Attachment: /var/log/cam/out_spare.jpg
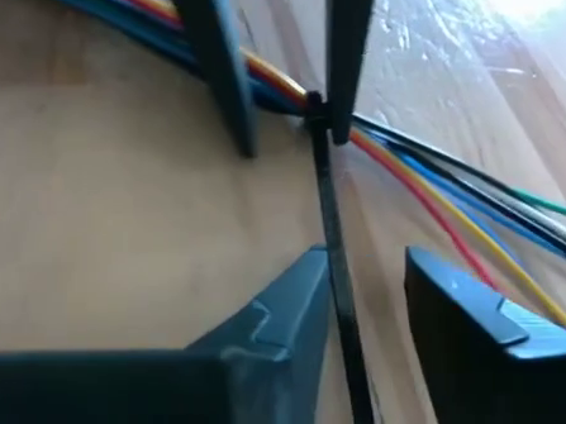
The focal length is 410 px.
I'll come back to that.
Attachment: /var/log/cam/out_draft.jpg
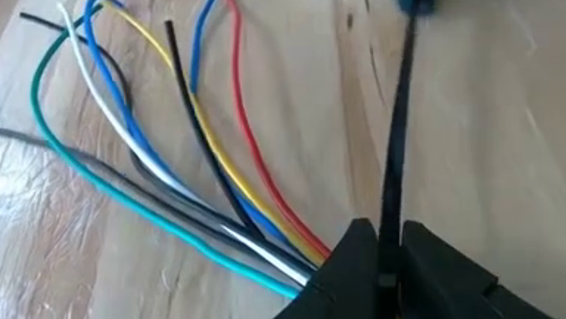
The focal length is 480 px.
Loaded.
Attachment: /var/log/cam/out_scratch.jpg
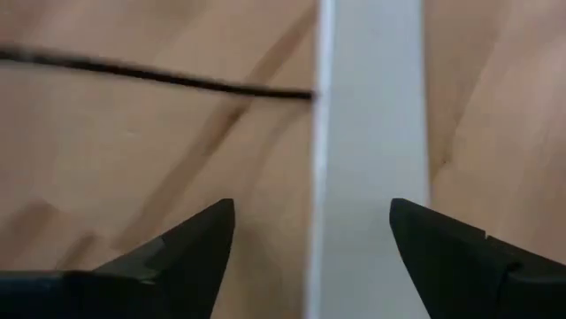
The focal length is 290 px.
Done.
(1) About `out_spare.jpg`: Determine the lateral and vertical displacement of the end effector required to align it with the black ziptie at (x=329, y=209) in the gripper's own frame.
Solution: Left by 1.1 cm, then up by 1.0 cm
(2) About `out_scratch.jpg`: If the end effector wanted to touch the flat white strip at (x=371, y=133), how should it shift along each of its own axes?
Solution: Right by 3.0 cm, then up by 2.3 cm, then forward by 3.2 cm
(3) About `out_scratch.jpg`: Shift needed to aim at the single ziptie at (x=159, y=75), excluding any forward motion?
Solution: Left by 6.2 cm, then up by 4.9 cm
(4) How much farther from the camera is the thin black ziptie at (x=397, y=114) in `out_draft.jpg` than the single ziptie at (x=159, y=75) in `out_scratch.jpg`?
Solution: 2.4 cm
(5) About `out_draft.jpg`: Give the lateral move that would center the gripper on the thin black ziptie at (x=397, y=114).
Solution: Right by 0.7 cm
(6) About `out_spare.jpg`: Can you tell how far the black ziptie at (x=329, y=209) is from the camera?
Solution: 11.9 cm
